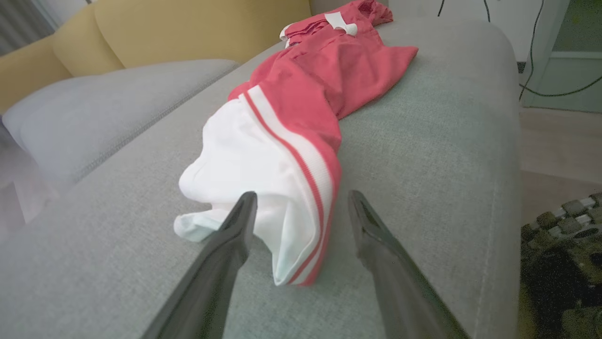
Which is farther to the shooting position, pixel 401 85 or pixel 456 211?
pixel 401 85

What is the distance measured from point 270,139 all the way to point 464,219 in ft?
0.45

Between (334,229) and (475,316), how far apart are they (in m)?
0.09

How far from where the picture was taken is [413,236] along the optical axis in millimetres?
144

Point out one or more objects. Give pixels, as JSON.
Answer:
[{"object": "white hem", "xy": [264, 189]}]

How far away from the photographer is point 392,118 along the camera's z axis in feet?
0.74

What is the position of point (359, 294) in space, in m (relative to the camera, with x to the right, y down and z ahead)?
(0.033, 0.064, 0.128)

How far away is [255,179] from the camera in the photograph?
0.14 m

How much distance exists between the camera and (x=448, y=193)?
0.525ft

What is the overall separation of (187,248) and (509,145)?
265mm

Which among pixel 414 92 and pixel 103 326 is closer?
pixel 103 326

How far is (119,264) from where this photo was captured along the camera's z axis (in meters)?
0.17

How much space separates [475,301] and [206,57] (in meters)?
1.00

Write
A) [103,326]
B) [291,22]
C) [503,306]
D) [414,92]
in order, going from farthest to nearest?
[291,22] → [414,92] → [103,326] → [503,306]

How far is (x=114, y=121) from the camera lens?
1.726 ft

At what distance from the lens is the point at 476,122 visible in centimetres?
20.0

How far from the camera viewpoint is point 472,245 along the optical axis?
0.443ft

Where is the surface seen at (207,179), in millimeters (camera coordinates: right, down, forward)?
(-67, 0, 164)
